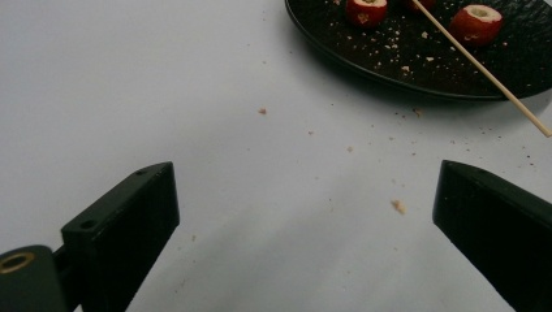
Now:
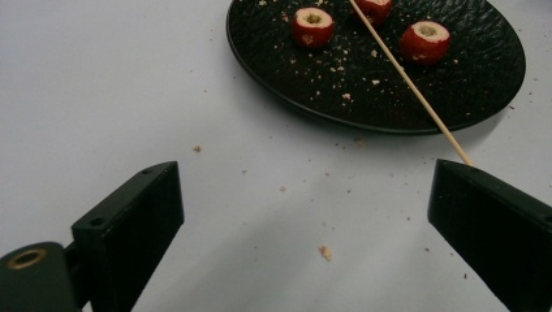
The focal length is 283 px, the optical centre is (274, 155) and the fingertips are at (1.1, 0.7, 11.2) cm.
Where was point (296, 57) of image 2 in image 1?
[351, 35]
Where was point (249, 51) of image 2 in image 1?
[308, 25]
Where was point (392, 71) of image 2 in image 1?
[444, 51]
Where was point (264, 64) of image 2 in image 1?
[324, 37]
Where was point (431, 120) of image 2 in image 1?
[495, 88]
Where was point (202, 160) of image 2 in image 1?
[268, 121]
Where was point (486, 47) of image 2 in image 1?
[534, 32]
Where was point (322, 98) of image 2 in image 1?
[383, 68]
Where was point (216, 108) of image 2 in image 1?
[276, 78]
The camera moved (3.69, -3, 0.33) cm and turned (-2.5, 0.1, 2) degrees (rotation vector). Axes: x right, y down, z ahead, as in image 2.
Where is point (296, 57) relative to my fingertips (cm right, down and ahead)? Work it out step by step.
In image 1: (351, 35)
Lens distortion: small
Without the rotation = (351, 35) rotated by (2.5, -0.1, -2) degrees = (347, 18)
Shift in x = 347 - 296 = 51 px
Pixels from centre = 347 - 274 = 73 px
Depth = (focal length × move right - pixels from centre × move ahead) / shift = (283 × 3.69 - 73 × 0.33) / 51 = (1044.27 - 24.09) / 51 = 1020.18 / 51 = 20.0 cm
Right of the camera = (x - centre x) × depth / focal length = (296 - 274) × 20.0 / 283 = 1.6 cm
Down from the camera = (y - centre y) × depth / focal length = (57 - 155) × 20.0 / 283 = -6.9 cm
From the fingertips = (right, down, depth) - fingertips = (1.6, -6.9, 20.0) - (1.1, 0.7, 11.2) = (0.5, -7.6, 8.8) cm
Would the fingertips close on that exact spot? no
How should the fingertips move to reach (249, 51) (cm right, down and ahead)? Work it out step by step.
In image 1: (308, 25)
Lens distortion: small
Without the rotation = (308, 25) rotated by (2.5, -0.1, -2) degrees = (303, 9)
Shift in x = 303 - 249 = 54 px
Pixels from centre = 303 - 274 = 29 px
Depth = (focal length × move right - pixels from centre × move ahead) / shift = (283 × 3.69 - 29 × 0.33) / 54 = (1044.27 - 9.57) / 54 = 1034.7 / 54 = 19.2 cm
Right of the camera = (x - centre x) × depth / focal length = (249 - 274) × 19.2 / 283 = -1.7 cm
Down from the camera = (y - centre y) × depth / focal length = (51 - 155) × 19.2 / 283 = -7.1 cm
From the fingertips = (right, down, depth) - fingertips = (-1.7, -7.1, 19.2) - (1.1, 0.7, 11.2) = (-2.8, -7.8, 8.0) cm
Would the fingertips close on that exact spot? no
